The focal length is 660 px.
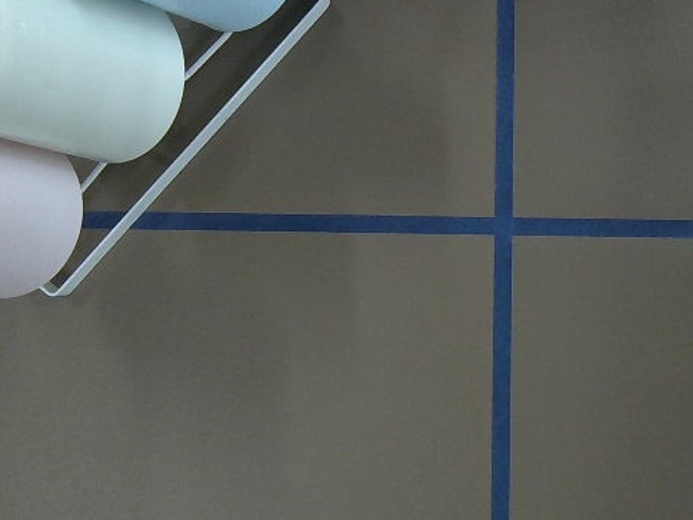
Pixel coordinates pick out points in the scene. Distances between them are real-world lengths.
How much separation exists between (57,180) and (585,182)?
0.859 ft

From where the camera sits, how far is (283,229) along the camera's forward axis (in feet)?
1.221

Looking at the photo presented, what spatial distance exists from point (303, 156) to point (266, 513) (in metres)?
0.198

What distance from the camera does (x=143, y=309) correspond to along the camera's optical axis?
0.379m

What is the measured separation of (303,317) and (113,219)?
0.120 m

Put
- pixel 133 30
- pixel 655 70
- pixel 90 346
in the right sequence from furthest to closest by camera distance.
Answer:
pixel 90 346 → pixel 655 70 → pixel 133 30

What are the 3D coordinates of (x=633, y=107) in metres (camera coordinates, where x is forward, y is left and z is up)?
(0.355, -0.158, 0.084)

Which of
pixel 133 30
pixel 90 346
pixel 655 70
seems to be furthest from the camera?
pixel 90 346

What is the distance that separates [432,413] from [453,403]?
13 millimetres

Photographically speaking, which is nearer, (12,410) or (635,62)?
(635,62)

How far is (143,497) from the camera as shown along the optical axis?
1.241 ft

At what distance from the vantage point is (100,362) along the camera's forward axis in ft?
1.249

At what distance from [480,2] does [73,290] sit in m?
0.279

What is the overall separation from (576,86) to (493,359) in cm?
15.7

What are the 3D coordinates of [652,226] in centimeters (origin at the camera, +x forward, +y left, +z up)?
(35.4, -16.7, 1.8)

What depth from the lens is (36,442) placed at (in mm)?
384

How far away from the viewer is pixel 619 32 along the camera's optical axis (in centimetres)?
35.6

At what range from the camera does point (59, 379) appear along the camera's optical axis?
1.256 feet

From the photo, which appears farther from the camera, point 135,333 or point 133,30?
point 135,333

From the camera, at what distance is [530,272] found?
1.181ft

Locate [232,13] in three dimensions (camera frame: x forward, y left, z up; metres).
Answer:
(0.276, 0.047, 0.102)

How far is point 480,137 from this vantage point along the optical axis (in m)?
0.363
